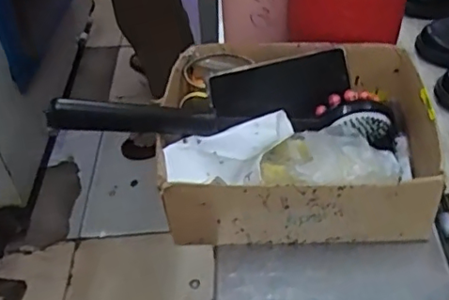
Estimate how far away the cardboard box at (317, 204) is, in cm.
60.8
